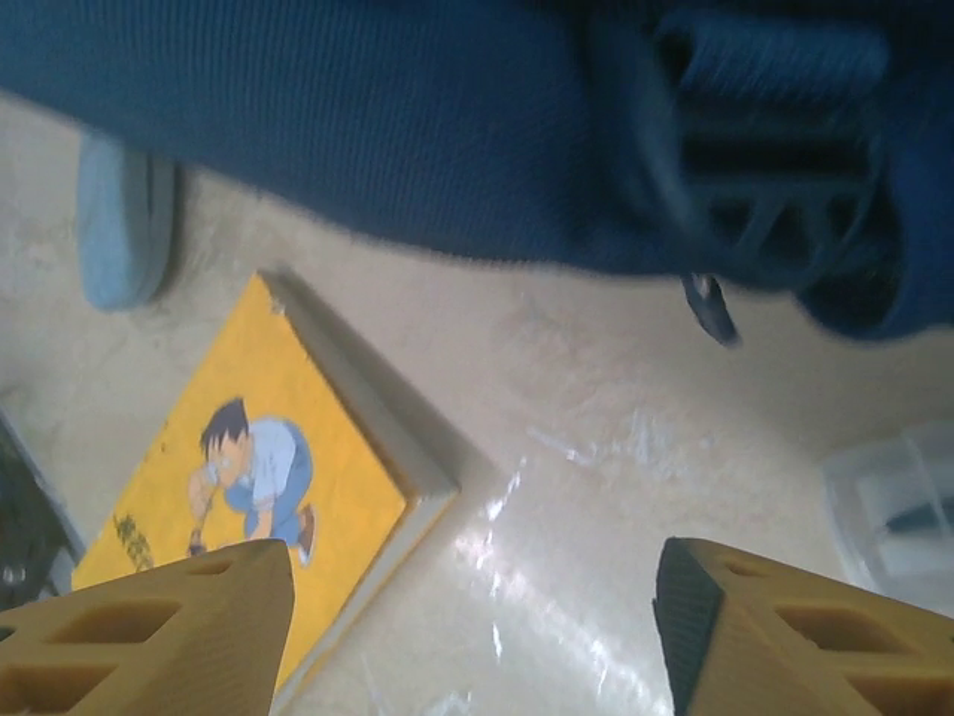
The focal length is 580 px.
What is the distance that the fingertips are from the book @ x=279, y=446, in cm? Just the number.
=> 16.6
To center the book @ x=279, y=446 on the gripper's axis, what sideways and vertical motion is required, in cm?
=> left by 8.3 / down by 6.5
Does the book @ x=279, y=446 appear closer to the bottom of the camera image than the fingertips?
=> no
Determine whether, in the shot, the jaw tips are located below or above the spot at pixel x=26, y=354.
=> below
